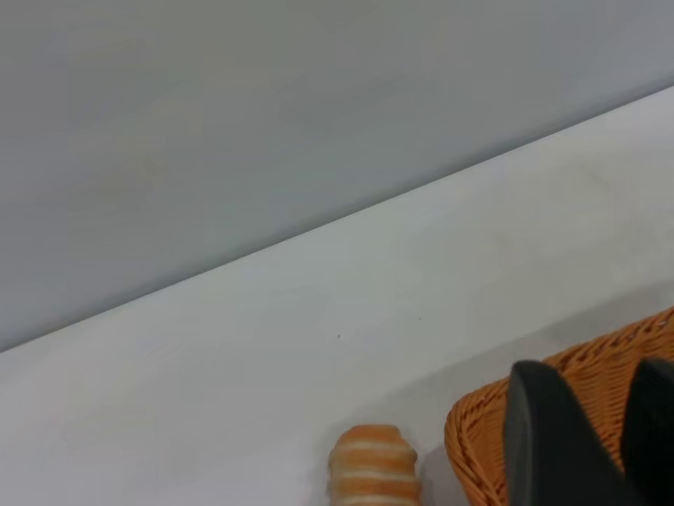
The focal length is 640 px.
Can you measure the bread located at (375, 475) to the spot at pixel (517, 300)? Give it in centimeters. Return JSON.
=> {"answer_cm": 21.6}
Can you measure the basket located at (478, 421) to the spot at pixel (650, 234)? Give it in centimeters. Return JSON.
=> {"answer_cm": 31.2}
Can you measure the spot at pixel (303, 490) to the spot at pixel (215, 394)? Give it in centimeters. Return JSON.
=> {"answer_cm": 10.8}
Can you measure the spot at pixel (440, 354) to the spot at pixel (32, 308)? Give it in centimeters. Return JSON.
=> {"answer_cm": 35.9}
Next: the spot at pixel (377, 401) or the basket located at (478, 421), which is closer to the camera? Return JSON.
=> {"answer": "basket located at (478, 421)"}
